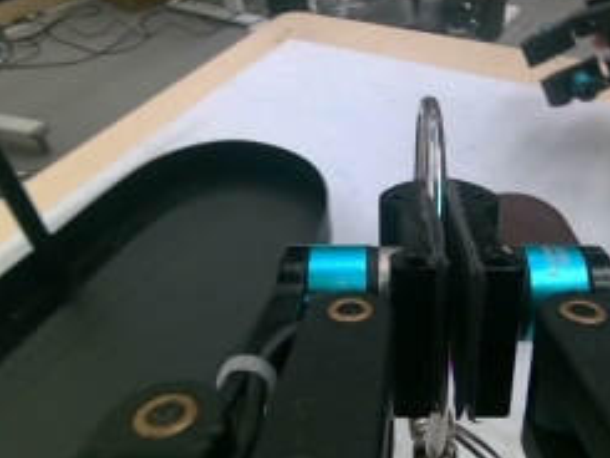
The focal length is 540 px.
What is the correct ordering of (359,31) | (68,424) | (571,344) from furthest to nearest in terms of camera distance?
(359,31) > (68,424) > (571,344)

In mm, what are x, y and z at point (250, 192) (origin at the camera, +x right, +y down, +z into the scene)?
(-39, -27, 415)

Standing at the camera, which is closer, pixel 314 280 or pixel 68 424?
pixel 314 280

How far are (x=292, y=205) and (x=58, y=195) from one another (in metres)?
0.199

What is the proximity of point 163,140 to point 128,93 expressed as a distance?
154.2 centimetres

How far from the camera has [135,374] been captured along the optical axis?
0.311m

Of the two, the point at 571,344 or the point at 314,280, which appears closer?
the point at 571,344

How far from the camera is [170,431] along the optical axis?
0.059 meters

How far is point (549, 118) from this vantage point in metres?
0.448

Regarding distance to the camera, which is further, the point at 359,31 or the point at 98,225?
the point at 359,31

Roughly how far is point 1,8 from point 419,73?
7.950 feet

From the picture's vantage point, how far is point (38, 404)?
1.002ft

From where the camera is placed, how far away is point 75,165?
49.7 centimetres

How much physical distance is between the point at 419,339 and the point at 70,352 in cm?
29.0

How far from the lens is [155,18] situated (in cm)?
237.0

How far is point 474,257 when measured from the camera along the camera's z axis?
0.272ft

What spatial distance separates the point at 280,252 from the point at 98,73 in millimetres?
1895

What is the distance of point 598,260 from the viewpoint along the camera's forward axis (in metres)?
0.082

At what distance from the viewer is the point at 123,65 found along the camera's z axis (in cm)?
205.8

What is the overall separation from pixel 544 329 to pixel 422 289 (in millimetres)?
20

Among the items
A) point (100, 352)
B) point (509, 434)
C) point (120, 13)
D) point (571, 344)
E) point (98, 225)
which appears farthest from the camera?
point (120, 13)

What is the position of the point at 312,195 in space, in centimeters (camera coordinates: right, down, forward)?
(0.7, -2.4, 39.1)

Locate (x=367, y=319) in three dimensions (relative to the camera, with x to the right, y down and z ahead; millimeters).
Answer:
(8, 12, 72)
